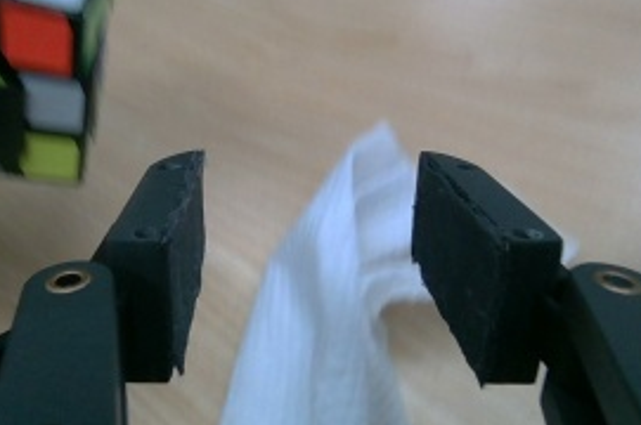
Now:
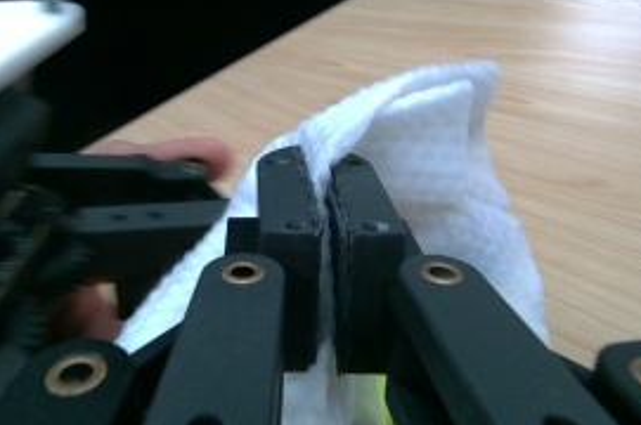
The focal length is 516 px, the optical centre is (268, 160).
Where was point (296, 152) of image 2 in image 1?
moved
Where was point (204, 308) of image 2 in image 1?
on the gripper
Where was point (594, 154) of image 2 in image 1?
[438, 21]
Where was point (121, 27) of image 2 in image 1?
out of view
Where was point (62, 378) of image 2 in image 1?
on the gripper
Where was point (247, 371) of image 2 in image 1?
on the gripper
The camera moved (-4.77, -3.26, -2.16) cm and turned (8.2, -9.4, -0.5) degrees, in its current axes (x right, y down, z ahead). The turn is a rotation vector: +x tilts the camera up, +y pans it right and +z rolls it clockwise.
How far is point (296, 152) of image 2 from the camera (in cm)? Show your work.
Same point in image 1: it moved, so can't triangulate
Depth ~ 10.5 cm
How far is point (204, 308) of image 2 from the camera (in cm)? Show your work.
Same point in image 1: it moves with the camera, so can't triangulate
Depth ~ 6.2 cm
